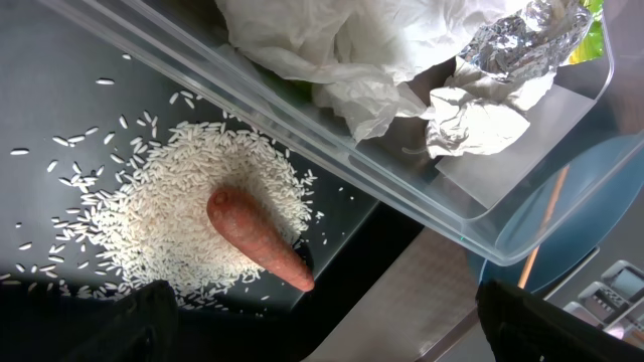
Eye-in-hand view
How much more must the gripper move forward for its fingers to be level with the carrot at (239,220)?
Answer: 82mm
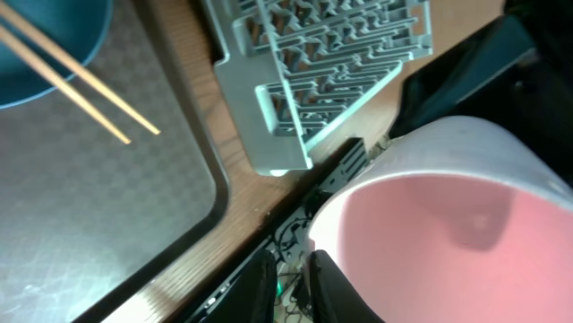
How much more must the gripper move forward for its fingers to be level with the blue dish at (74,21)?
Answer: 186mm
